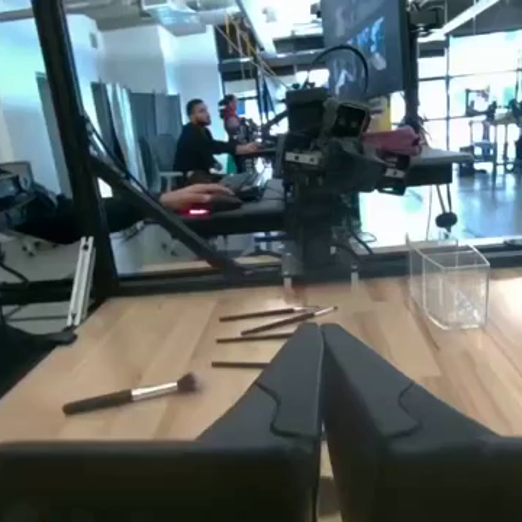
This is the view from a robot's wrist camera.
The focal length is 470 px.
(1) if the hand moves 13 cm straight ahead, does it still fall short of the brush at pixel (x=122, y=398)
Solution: yes
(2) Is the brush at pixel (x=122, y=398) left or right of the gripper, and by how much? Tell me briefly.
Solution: Maybe 16.6 cm left.
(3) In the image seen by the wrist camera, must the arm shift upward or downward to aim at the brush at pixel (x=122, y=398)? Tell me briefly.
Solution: In the picture, down.
